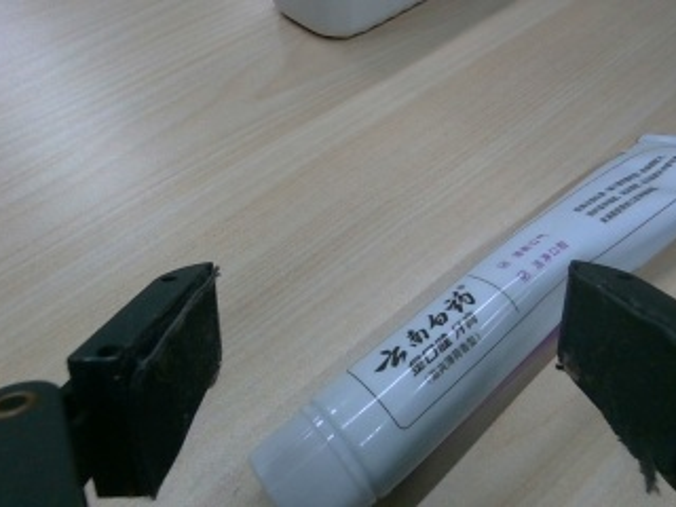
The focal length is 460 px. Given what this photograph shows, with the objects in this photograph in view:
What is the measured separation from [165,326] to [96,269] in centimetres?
11.2

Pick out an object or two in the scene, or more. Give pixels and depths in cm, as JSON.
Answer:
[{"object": "white toothpaste tube", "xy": [499, 326], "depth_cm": 11.8}]

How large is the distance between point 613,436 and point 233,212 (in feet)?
0.480

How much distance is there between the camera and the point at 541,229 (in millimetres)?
137

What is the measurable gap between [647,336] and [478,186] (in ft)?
0.389

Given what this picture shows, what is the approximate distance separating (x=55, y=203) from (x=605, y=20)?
0.290 meters

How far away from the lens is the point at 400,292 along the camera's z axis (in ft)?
0.508

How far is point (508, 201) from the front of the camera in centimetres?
17.5

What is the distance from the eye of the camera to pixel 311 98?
0.720ft

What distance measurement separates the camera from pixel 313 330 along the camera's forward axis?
14.9cm

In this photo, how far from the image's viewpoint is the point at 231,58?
0.244m

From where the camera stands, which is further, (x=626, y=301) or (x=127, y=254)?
(x=127, y=254)

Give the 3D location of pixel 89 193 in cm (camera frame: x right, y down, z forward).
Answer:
(-10.2, -2.5, 19.1)

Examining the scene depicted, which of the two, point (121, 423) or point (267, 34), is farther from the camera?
point (267, 34)

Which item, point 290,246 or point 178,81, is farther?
point 178,81

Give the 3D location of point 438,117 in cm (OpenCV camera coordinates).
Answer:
(4.6, -6.2, 20.7)

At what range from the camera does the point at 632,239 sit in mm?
135

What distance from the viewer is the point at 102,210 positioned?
7.29 inches
